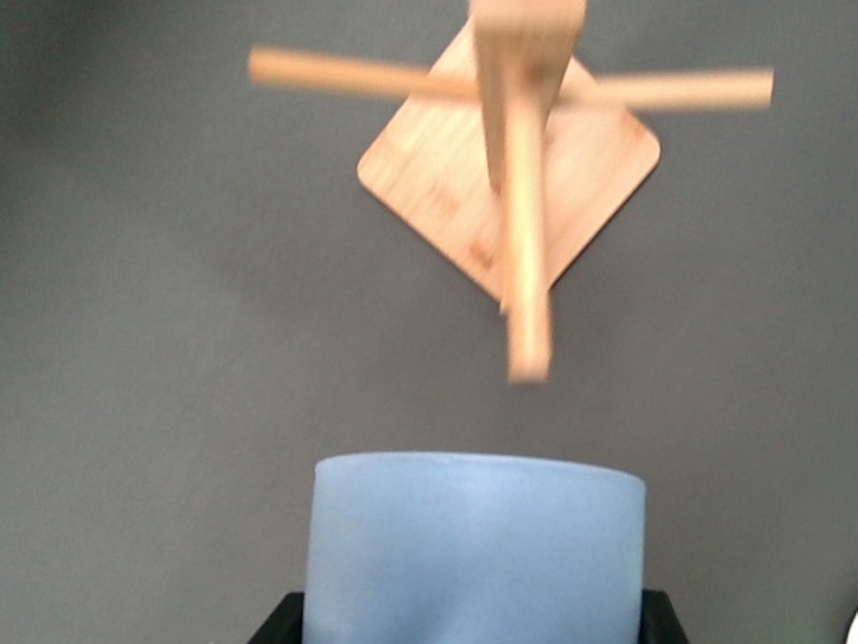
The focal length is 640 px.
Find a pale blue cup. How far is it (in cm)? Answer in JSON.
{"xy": [476, 580], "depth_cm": 10.9}
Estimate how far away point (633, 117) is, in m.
0.459
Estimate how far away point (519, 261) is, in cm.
15.5
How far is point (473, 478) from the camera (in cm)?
11.0
